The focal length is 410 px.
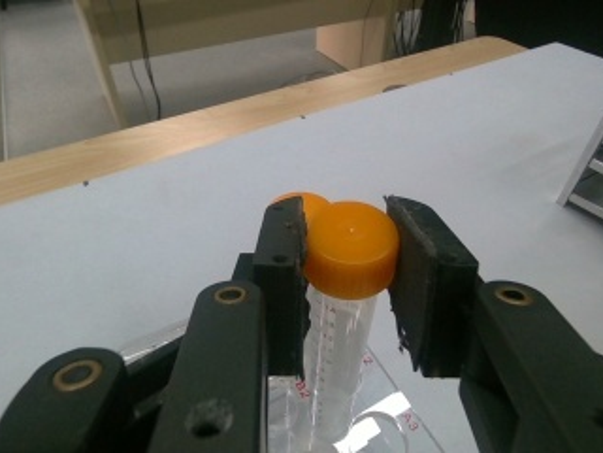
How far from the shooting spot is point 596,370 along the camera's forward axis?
5.3 centimetres

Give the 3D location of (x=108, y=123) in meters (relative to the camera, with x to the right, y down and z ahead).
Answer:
(-0.824, -0.439, 1.744)

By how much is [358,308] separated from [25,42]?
3.09 meters

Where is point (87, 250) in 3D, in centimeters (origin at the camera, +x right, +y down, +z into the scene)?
(-14.0, 1.5, 26.8)

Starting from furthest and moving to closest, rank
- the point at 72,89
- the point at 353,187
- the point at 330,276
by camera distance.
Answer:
the point at 72,89 → the point at 353,187 → the point at 330,276

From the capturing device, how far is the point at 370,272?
0.09 metres

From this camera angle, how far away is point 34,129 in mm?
1711

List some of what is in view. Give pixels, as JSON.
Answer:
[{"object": "clear graduated tube", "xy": [332, 348]}]

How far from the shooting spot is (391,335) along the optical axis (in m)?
0.22

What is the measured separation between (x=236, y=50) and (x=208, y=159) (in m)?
2.20

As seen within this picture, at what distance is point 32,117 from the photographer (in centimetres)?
178.1

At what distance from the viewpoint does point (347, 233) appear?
0.09 meters

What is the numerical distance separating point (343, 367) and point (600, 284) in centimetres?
22.5

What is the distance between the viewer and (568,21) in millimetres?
1085

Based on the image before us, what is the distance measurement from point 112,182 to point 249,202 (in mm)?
113

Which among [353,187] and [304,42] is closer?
[353,187]

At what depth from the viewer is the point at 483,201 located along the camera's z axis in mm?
307

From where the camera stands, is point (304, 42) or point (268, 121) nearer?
point (268, 121)
